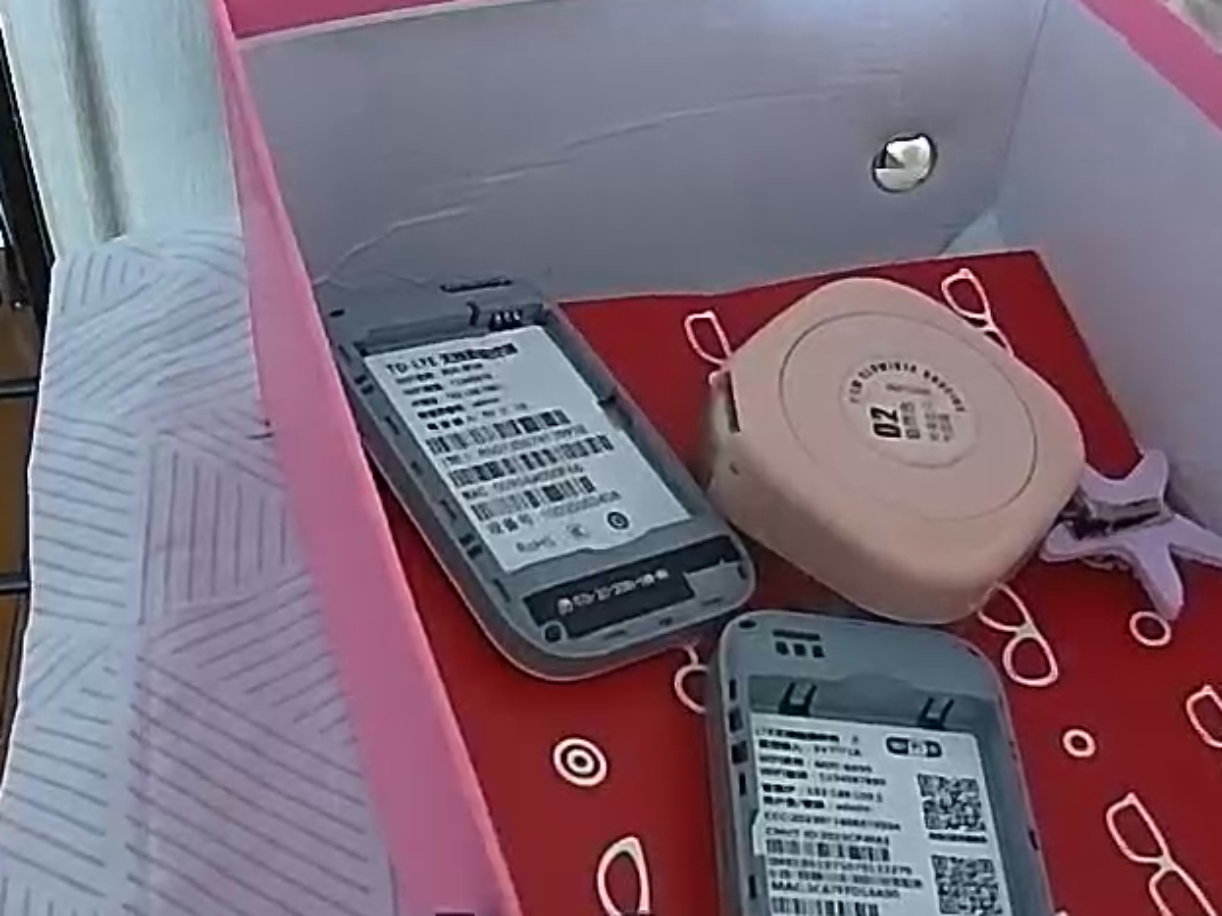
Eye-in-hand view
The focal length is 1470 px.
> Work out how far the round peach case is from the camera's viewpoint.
around 29.0 centimetres
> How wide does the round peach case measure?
around 7.4 centimetres
